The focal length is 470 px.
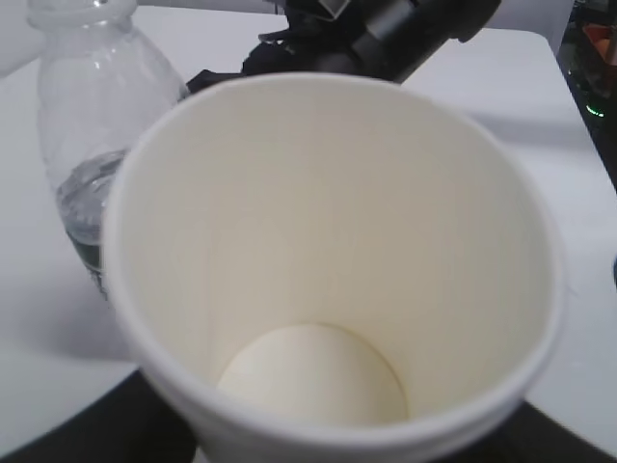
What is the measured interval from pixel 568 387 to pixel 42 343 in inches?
10.31

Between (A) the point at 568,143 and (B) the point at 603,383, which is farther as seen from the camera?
(A) the point at 568,143

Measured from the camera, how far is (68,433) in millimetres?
64

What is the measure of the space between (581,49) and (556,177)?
1824 mm

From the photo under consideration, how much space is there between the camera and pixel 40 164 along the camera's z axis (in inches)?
14.83

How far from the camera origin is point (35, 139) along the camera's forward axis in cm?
40.7

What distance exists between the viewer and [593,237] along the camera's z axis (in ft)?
1.004

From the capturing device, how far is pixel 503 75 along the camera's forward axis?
1.639 feet

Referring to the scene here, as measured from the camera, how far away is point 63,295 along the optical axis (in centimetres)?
27.3

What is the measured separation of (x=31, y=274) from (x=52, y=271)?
0.47 inches

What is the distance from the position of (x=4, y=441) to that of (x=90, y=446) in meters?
0.191

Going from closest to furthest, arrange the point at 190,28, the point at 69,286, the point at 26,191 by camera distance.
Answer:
the point at 69,286 → the point at 26,191 → the point at 190,28

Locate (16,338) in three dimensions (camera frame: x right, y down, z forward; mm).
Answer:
(-153, 64, 251)

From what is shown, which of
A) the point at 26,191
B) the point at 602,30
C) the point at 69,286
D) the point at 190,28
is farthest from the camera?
the point at 602,30

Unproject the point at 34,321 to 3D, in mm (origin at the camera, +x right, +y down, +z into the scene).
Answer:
(-148, 57, 259)

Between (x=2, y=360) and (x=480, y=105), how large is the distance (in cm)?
41.7

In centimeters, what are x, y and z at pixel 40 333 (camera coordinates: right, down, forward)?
(-14.2, 6.2, 25.3)

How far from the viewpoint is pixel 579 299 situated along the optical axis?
268 millimetres

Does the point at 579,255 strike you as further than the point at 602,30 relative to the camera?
No

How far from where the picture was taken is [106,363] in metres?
0.240

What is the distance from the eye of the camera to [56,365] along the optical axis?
0.781 ft

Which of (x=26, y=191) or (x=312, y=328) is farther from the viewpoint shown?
(x=26, y=191)

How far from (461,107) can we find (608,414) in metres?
0.299
